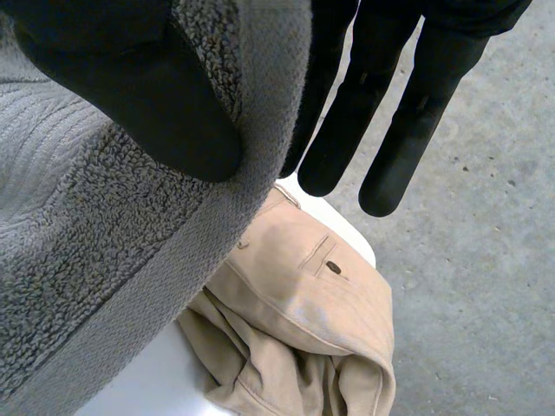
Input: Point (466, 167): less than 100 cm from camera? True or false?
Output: true
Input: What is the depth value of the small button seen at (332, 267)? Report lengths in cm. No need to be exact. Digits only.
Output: 31
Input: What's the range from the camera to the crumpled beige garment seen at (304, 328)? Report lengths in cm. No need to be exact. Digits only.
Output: 21
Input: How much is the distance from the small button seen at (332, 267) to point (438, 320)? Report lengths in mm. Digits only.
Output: 486
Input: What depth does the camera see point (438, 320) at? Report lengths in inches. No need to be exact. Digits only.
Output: 26
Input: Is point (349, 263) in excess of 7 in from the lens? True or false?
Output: true
